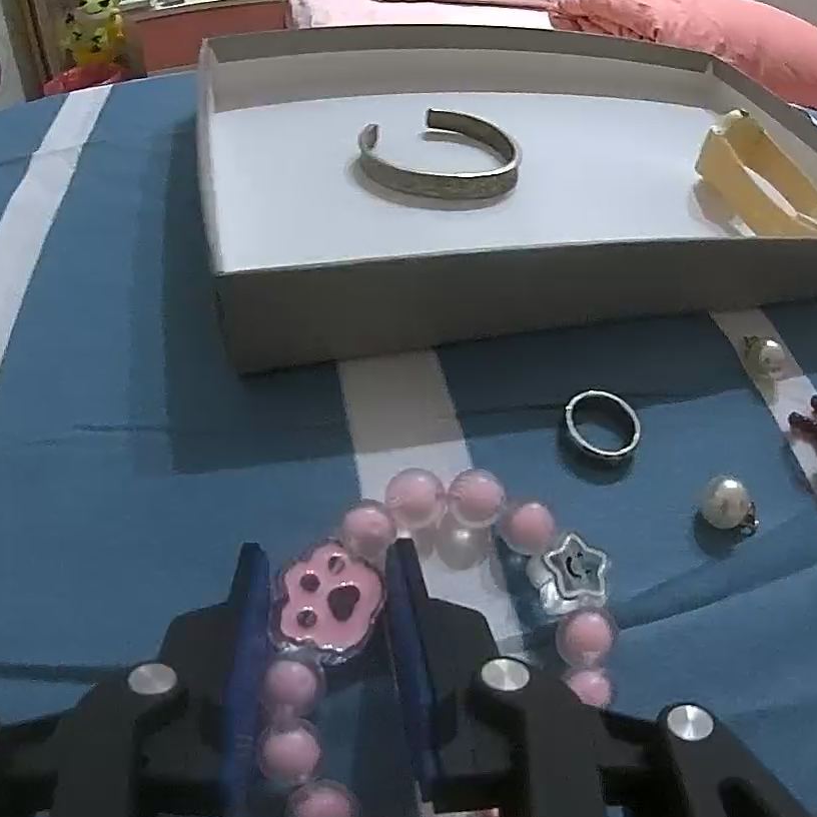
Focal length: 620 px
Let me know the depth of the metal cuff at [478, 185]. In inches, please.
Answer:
Its depth is about 8.4 inches.
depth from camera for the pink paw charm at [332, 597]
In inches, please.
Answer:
Maybe 4.6 inches.
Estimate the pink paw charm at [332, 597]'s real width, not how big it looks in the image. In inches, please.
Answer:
It's about 0.8 inches across.
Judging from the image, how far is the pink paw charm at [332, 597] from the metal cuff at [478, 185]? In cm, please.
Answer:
About 16.4 centimetres, straight-line.
